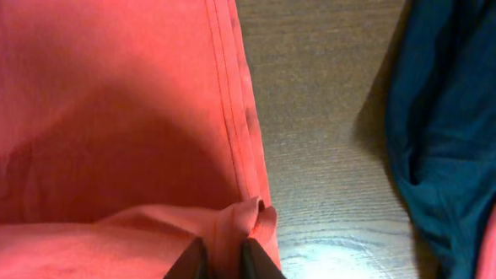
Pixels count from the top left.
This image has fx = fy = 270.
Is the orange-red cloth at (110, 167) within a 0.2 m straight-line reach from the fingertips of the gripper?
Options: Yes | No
Yes
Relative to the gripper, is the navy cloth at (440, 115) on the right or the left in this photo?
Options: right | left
right
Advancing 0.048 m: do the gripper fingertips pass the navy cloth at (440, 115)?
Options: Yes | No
No
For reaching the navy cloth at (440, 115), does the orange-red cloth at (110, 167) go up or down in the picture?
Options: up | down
up
